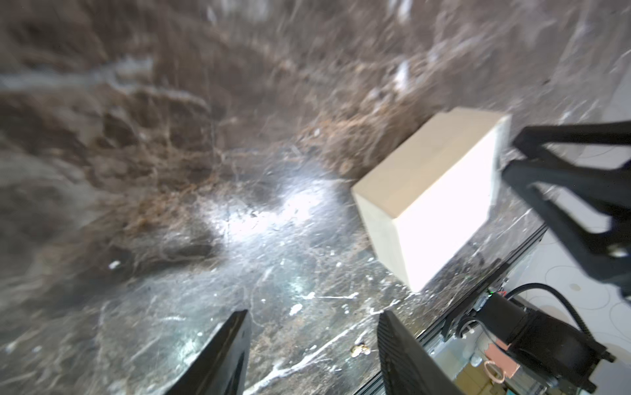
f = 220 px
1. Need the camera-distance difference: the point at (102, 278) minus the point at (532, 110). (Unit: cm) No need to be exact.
-14cm.
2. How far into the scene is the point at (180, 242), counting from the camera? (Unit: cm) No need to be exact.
Around 9cm.
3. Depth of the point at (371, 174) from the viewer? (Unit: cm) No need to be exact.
I'd say 13cm.
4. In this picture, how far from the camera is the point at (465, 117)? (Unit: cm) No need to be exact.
About 13cm.
